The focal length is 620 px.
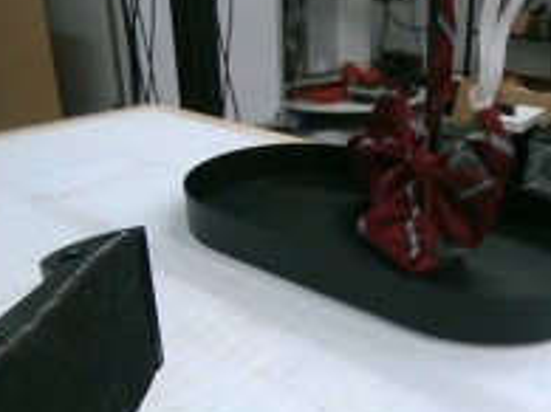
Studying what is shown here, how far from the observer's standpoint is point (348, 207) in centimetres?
45.9

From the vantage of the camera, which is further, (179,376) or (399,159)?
(399,159)

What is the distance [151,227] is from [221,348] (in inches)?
6.24

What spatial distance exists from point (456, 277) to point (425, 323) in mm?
66

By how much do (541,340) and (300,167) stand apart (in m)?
0.270

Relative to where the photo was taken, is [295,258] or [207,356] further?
[295,258]

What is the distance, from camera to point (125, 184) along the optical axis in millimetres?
523

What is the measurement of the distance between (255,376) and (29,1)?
6.452ft

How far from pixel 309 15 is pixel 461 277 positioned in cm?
306.6

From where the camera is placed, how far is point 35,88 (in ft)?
6.732

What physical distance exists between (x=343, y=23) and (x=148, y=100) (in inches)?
75.18

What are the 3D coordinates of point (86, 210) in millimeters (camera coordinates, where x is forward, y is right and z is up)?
(474, -134, -4)

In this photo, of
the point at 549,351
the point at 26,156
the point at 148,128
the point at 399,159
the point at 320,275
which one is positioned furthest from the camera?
the point at 148,128

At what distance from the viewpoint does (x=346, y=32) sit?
3.141 metres

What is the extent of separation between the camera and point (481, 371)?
10.63 inches

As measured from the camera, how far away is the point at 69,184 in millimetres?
527

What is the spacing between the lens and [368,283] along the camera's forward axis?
0.312 m

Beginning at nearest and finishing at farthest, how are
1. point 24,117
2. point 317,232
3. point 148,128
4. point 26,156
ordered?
1. point 317,232
2. point 26,156
3. point 148,128
4. point 24,117

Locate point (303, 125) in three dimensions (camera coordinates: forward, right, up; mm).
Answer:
(3110, 154, 401)

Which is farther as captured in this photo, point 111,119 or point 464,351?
point 111,119

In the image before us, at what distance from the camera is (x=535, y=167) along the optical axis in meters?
1.710

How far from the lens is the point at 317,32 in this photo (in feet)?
10.597

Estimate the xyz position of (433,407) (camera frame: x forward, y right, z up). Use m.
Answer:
(0.250, 0.067, -0.086)
